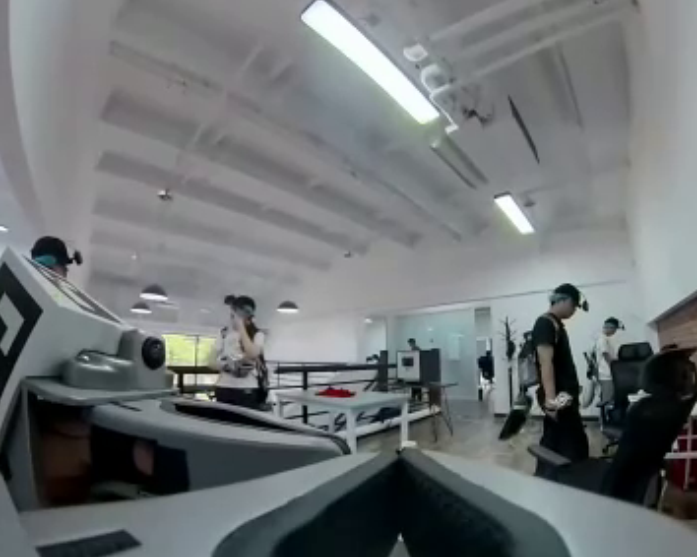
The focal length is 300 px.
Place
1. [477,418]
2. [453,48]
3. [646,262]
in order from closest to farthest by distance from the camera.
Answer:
[453,48] < [646,262] < [477,418]

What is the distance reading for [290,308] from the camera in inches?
238.14

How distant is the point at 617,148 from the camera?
222.1 cm

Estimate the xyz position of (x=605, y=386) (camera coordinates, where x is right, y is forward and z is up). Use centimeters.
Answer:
(330.3, 281.8, -138.6)

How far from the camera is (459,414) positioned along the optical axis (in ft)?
14.92

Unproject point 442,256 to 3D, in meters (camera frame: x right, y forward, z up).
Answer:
(1.751, 5.407, 0.427)

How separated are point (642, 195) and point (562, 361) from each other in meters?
2.15

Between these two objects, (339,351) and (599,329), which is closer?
(599,329)

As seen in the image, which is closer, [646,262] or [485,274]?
[646,262]

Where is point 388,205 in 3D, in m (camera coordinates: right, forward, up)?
(0.648, 4.845, 1.214)

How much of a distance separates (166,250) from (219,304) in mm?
1591

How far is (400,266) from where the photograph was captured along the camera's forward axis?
5867 millimetres

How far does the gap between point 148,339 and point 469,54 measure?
205.2 cm

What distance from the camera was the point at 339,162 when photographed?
3.54 meters

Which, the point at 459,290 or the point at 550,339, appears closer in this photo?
the point at 550,339

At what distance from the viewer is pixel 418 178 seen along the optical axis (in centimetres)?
394.5

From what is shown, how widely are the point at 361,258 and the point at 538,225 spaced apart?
3.60m

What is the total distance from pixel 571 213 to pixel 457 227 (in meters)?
1.91

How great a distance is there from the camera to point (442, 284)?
526.7 cm

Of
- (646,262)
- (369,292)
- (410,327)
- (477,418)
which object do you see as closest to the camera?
(646,262)

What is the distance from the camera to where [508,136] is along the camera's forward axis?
2.07 meters

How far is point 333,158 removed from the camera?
11.398ft

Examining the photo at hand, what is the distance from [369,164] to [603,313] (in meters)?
3.99
